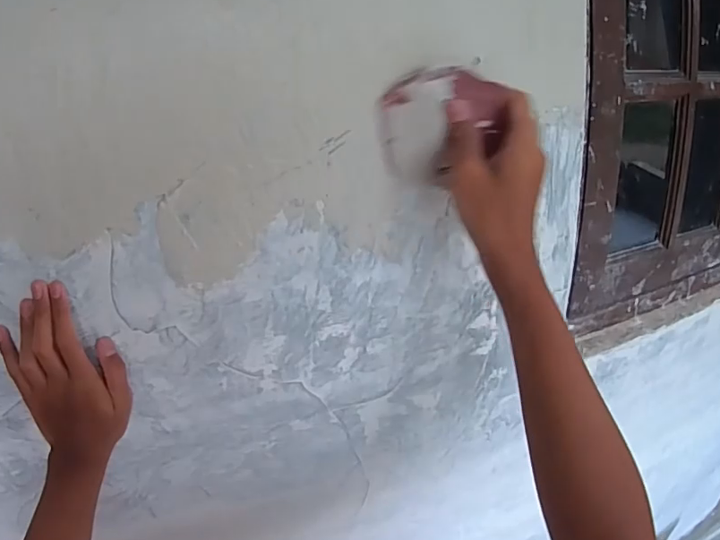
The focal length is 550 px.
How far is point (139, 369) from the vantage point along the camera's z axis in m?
0.44

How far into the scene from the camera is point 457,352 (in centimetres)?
55.5

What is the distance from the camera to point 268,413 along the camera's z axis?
1.677 ft

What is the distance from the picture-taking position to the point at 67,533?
36.1cm

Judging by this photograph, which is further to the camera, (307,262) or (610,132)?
(610,132)

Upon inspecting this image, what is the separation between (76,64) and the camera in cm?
31.3

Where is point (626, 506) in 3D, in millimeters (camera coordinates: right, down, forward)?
(194, 163, 331)

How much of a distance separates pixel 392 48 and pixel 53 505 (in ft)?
1.49

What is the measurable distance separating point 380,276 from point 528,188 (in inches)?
6.19

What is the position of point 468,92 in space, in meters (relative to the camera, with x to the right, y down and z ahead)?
(0.083, -0.131, 0.388)

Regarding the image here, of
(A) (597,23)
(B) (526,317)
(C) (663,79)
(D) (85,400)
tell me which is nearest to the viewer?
(B) (526,317)

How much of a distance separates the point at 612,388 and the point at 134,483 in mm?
616

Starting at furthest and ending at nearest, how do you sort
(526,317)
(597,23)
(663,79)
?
(663,79), (597,23), (526,317)

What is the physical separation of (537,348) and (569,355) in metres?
0.03

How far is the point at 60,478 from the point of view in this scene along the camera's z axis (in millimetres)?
388

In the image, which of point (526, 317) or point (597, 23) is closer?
point (526, 317)

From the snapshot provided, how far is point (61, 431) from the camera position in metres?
0.40

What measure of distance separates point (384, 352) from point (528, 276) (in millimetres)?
198

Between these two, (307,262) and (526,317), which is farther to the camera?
(307,262)

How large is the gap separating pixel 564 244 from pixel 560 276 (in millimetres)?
38

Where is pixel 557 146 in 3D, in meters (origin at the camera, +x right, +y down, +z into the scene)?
(0.186, -0.114, 0.481)

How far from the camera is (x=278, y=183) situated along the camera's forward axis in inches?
16.03

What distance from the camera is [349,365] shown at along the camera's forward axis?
1.688 feet
